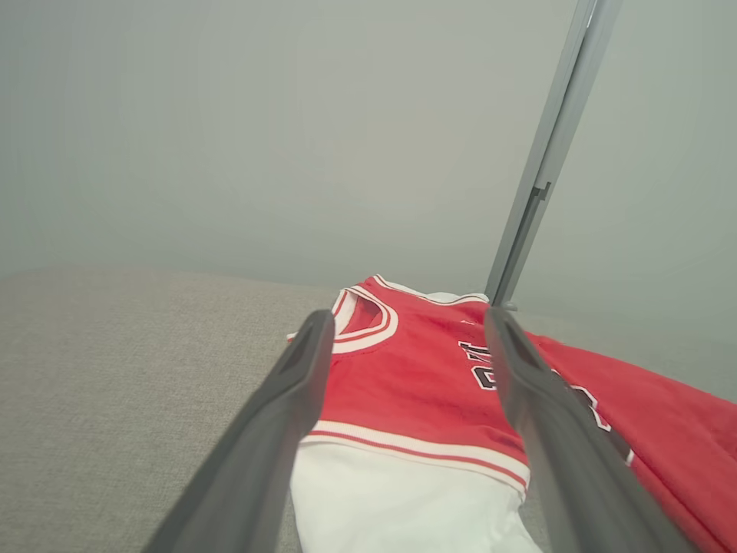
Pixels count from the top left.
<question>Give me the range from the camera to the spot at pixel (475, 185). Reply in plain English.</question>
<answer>The spot at pixel (475, 185) sits 672 mm from the camera.</answer>
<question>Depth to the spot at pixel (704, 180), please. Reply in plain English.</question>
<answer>The estimated depth of the spot at pixel (704, 180) from the camera is 662 mm.</answer>
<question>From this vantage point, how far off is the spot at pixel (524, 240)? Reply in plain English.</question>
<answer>As far as I can tell, the spot at pixel (524, 240) is 730 mm from the camera.</answer>
